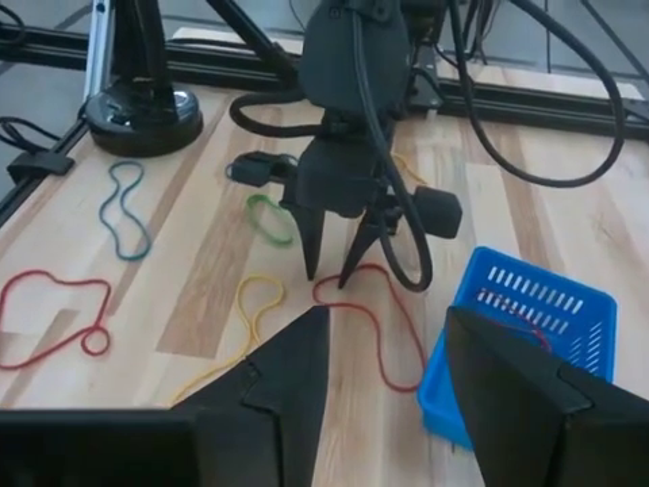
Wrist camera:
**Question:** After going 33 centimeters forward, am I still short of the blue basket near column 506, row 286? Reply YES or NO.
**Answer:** NO

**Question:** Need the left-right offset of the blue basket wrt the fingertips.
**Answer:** Right 12.1 centimeters

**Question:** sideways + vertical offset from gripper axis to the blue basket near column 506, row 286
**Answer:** Right 12.1 centimeters, then down 10.4 centimeters

